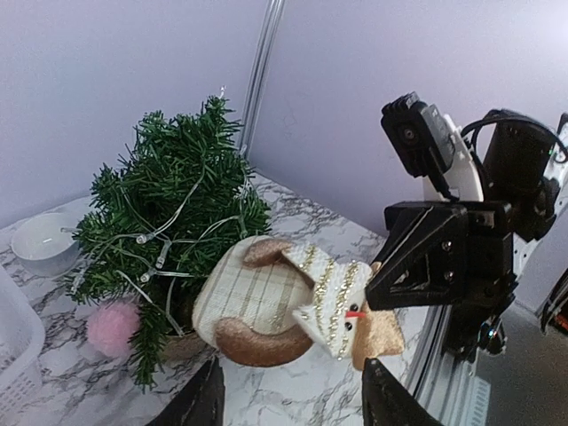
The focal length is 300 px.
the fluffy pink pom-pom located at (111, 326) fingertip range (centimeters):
19.5
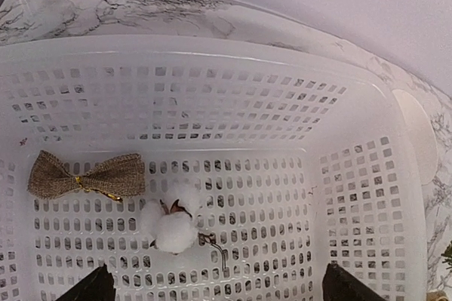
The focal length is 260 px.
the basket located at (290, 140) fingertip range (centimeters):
17.6
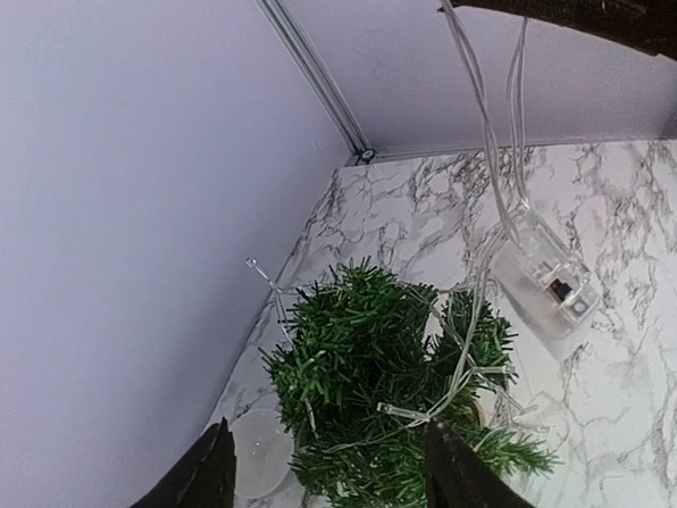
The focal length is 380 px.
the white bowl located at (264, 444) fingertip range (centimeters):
43.5
